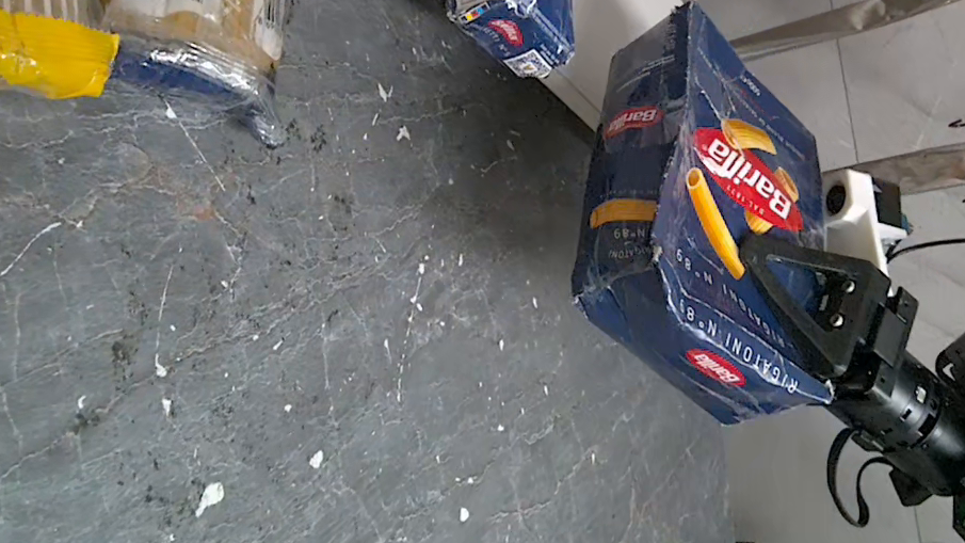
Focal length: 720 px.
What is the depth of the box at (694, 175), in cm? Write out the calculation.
Physical size ≈ 21.0 cm
Opposite edges: (687, 5), (704, 407)
Size in pixels = sqrt((704 - 687)^2 + (407 - 5)^2) = 402 px
Distance from the camera = focal length * physical size / size in pixels = 720 * 21.0 / 402 = 37.6 cm
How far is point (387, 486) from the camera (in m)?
0.35
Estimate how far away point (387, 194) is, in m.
0.39
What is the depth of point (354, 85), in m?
0.38
